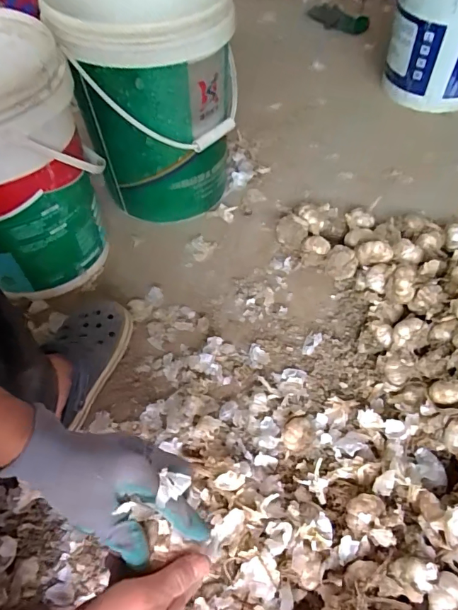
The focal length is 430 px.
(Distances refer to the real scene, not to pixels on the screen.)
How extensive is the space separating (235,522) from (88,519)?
0.822 ft

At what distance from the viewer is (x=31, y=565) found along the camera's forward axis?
1.697ft

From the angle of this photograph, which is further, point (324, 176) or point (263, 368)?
point (324, 176)

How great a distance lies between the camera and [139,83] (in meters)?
0.71

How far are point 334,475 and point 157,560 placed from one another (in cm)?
31.4

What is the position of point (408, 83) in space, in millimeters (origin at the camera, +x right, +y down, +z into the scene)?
(479, -574, 1189)

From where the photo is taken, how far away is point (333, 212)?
0.93 meters

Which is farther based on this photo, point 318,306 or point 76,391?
point 318,306

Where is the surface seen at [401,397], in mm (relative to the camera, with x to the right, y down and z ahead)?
(264, 142, 625)

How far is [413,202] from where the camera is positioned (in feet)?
3.28

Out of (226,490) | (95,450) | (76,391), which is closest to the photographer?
(95,450)

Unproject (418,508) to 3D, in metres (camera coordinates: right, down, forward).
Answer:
(0.252, 0.270, 0.525)

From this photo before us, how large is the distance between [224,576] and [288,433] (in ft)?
0.66

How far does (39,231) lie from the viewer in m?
0.71

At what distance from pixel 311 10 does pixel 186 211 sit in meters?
1.11

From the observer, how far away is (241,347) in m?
0.72

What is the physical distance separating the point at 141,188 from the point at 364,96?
27.97 inches

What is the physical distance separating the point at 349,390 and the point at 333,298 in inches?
7.80

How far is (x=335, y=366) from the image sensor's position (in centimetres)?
69.4

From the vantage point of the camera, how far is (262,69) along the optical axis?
51.48 inches

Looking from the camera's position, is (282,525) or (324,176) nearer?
(282,525)

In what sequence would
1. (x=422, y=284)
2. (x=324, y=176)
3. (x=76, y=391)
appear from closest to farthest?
(x=76, y=391) → (x=422, y=284) → (x=324, y=176)

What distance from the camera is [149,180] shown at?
2.789ft
